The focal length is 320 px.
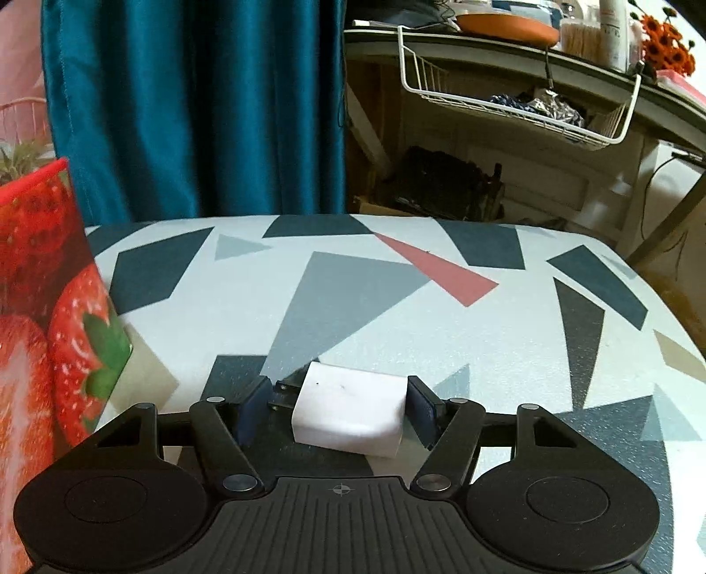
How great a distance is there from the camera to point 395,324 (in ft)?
0.708

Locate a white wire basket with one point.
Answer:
(520,101)

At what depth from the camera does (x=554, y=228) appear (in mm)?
820

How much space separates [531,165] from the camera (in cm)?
77.0

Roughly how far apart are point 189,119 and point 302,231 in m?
0.210

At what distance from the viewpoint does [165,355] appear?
0.189 metres

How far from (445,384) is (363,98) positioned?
739mm

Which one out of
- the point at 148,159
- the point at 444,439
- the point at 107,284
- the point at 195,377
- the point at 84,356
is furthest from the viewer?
the point at 148,159

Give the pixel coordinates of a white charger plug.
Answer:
[348,411]

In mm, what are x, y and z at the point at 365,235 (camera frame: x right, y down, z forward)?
(28, -72, 322)

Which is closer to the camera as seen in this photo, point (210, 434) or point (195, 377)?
point (210, 434)

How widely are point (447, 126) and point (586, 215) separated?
49.6 centimetres

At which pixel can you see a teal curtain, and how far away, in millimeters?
(198, 110), 329 millimeters

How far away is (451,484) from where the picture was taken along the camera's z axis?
56 mm

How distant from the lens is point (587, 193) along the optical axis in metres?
0.712

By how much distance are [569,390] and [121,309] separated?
32.7 centimetres

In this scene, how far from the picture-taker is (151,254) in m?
0.294

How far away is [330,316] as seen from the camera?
0.222 meters

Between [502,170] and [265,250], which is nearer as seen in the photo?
[265,250]

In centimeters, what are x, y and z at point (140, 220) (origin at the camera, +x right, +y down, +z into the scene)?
(-28.1, -12.5, 40.0)

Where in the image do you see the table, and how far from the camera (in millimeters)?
(441, 331), 209 millimeters
